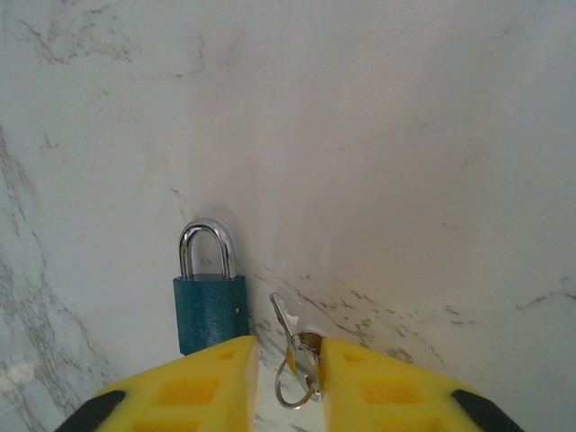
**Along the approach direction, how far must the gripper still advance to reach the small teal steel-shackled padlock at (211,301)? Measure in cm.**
1.3 centimeters

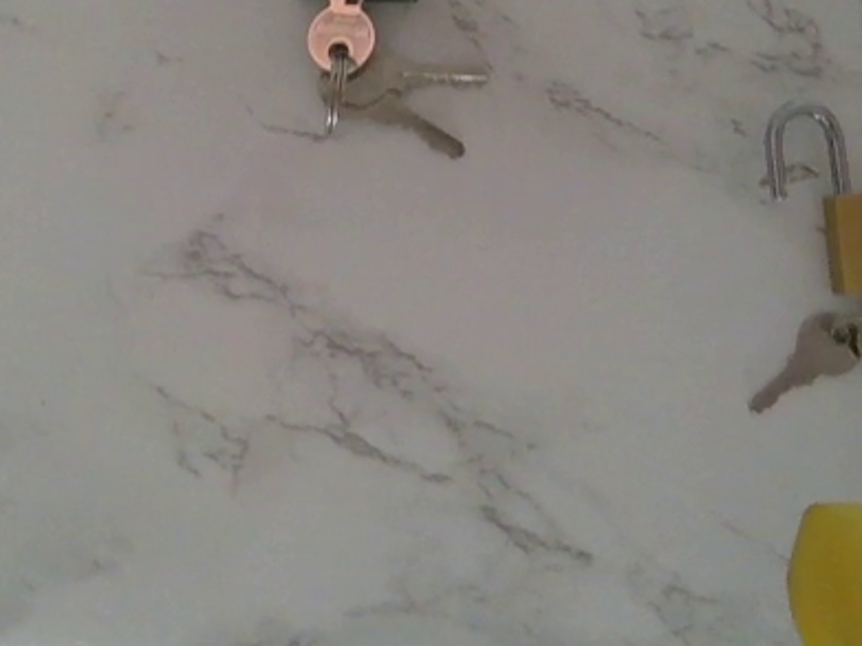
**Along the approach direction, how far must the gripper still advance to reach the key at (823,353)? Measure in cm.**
11.0 centimeters

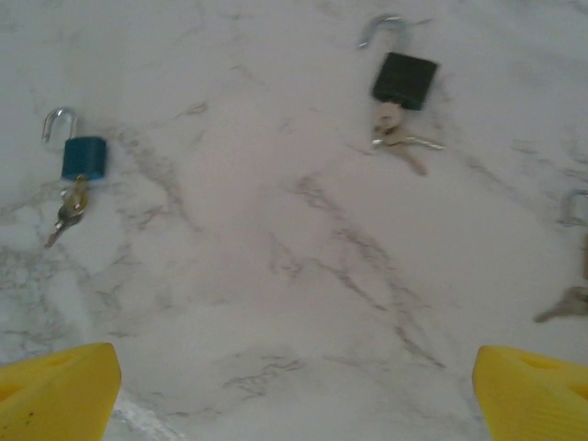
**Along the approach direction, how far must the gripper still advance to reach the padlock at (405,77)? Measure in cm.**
15.6 centimeters

